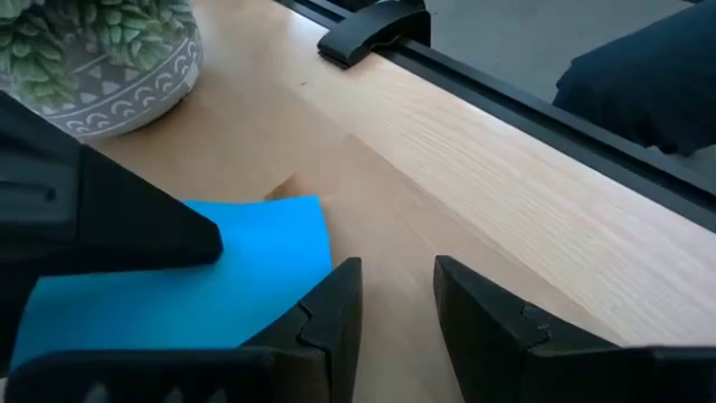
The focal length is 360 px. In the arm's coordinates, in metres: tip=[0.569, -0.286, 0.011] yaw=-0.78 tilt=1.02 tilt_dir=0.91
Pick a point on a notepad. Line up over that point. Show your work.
Notepad: at (199, 307)
Going straight down, the gripper lands at: (394, 269)
Gap right in the image ≈ -0.054 m
Gap up in the image ≈ -0.012 m
Image right, in the arm's axes = (cos(yaw), sin(yaw)) = (cos(-0.78), sin(-0.78)) = (0.711, -0.703)
Image up, in the arm's axes = (-sin(yaw), cos(yaw)) = (0.703, 0.711)
Move = gap right × image right + gap up × image up = -0.054 × (0.711, -0.703) + (-0.012) × (0.703, 0.711) = (-0.047, 0.029) m
New position = tip + move = (0.569, -0.286) + (-0.047, 0.029) = (0.522, -0.257) m
Distance to move = √((-0.047)² + 0.029²) = 0.055 m
Lined up before the move (within 0.02 m)? 0.055 ≥ 0.02, so no
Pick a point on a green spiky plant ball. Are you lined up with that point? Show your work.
Green spiky plant ball: at (132, 28)
Going straight down, the gripper lands at: (394, 269)
Gap right in the image ≈ -0.080 m
Gap up in the image ≈ 0.070 m
Image right, in the arm's axes = (cos(yaw), sin(yaw)) = (cos(-0.78), sin(-0.78)) = (0.711, -0.703)
Image up, in the arm's axes = (-sin(yaw), cos(yaw)) = (0.703, 0.711)
Move = gap right × image right + gap up × image up = -0.080 × (0.711, -0.703) + 0.070 × (0.703, 0.711) = (-0.008, 0.106) m
New position = tip + move = (0.569, -0.286) + (-0.008, 0.106) = (0.561, -0.180) m
Distance to move = √((-0.008)² + 0.106²) = 0.106 m
Lined up (within 0.02 m)? 0.106 ≥ 0.02, so no
